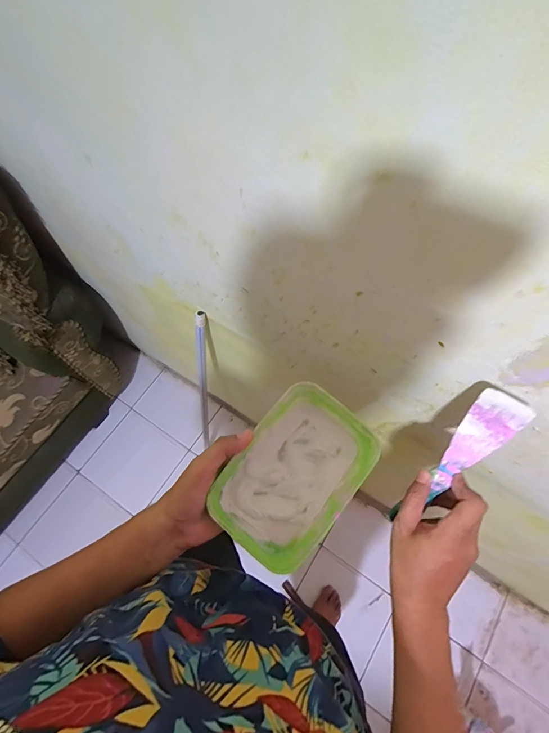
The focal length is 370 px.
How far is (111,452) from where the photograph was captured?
142.0 centimetres

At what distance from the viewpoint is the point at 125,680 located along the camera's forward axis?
0.750 feet

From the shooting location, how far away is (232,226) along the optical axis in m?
0.399

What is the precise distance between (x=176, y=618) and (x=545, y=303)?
1.271 ft

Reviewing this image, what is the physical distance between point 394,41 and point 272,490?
0.386 meters

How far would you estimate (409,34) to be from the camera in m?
0.183

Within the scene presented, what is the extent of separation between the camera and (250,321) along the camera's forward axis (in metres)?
0.611

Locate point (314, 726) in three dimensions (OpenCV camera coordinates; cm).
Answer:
(3.3, 29.5, 30.0)

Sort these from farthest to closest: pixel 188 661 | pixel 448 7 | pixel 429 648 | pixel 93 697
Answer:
pixel 429 648 > pixel 188 661 > pixel 93 697 > pixel 448 7

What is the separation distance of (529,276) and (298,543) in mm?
320

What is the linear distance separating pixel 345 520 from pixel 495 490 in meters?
0.764

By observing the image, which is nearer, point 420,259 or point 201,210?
point 420,259

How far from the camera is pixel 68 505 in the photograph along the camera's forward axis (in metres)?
1.358

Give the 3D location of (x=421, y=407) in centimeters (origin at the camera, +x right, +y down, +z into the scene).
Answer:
(20.5, 5.8, 51.0)

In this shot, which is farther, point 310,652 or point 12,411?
point 12,411

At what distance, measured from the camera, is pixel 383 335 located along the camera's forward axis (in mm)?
419

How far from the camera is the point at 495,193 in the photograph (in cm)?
21.9

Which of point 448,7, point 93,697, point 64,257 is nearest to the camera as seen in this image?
point 448,7

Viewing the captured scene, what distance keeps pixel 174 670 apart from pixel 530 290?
14.69 inches

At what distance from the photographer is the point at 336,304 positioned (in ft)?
1.373

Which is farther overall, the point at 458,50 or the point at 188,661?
the point at 188,661

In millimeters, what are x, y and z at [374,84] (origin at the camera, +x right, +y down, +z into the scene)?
(58, -164, 212)

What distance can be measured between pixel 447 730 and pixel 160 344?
105.3 centimetres
